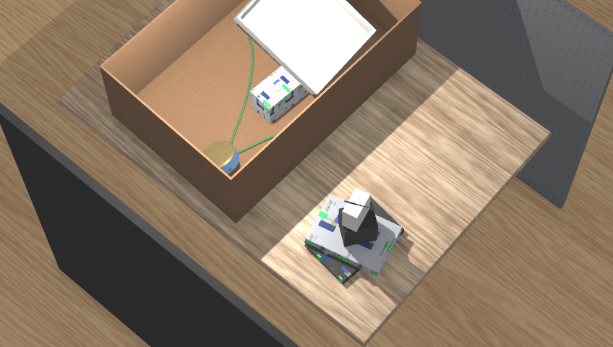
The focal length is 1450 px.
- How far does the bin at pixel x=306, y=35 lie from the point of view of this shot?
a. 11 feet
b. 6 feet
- a
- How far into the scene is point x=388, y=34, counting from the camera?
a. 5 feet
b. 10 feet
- b
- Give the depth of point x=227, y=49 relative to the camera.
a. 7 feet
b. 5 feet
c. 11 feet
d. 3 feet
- c
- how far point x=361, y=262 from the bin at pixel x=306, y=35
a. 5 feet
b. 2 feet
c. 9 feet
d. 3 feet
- b
